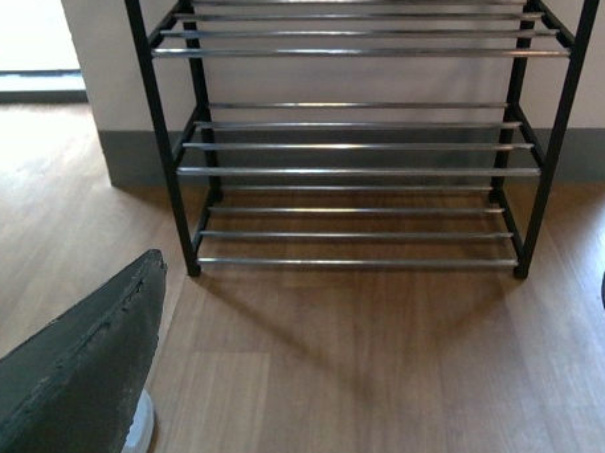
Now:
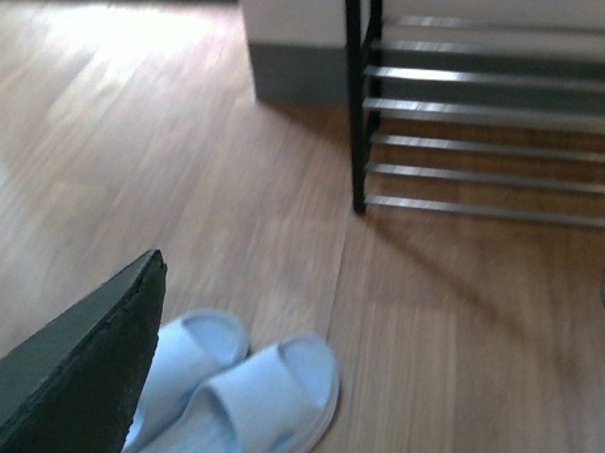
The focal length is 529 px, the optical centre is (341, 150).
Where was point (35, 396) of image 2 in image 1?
on the gripper
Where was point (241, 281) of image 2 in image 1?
hidden
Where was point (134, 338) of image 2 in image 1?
on the gripper
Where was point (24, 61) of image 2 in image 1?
out of view
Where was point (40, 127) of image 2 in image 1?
out of view
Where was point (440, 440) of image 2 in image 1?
out of view
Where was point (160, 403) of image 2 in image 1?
out of view
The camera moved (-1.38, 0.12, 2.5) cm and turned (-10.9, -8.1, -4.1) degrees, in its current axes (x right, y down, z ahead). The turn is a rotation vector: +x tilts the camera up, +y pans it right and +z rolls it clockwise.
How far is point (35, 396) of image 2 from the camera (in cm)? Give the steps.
Match in image 1: it moves with the camera, so can't triangulate
Depth by eye ~ 6.3 cm
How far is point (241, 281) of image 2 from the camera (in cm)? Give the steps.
Match in image 1: hidden, so can't triangulate
Depth by eye ~ 64.2 cm
